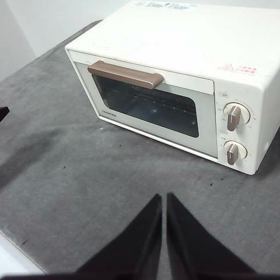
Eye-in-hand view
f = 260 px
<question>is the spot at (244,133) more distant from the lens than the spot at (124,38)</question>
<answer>no</answer>
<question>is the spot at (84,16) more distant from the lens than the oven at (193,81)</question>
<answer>yes</answer>
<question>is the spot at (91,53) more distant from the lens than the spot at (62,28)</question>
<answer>no</answer>
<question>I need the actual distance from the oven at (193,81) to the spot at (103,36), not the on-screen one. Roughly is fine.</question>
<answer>21 cm</answer>
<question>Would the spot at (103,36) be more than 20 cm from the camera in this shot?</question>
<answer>yes</answer>
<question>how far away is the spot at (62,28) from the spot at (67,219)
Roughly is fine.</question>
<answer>110 cm</answer>
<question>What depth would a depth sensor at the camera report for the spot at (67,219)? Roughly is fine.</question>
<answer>48 cm</answer>
